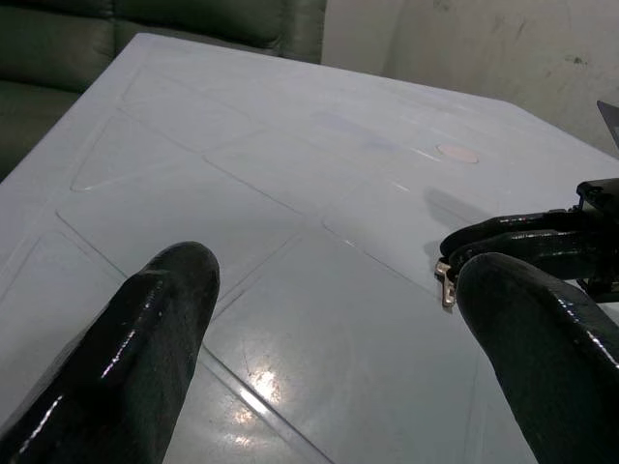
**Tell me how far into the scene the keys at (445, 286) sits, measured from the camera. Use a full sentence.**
From the viewpoint of this photo, the keys at (445, 286) are 21.6 cm away.

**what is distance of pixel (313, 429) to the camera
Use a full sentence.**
Seen from the camera, pixel (313, 429) lies at a depth of 13.4 cm.

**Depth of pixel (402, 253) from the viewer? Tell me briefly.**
In camera coordinates, pixel (402, 253) has a depth of 23.8 cm.

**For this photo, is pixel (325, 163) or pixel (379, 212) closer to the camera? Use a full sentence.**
When pixel (325, 163) and pixel (379, 212) are compared by distance to the camera, the closer is pixel (379, 212).

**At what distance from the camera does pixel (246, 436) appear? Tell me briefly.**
Measured from the camera, pixel (246, 436) is 12.6 cm away.

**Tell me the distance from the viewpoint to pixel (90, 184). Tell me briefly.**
Pixel (90, 184) has a depth from the camera of 23.0 cm.

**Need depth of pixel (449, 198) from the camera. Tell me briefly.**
Along the camera's viewing axis, pixel (449, 198) is 32.6 cm out.

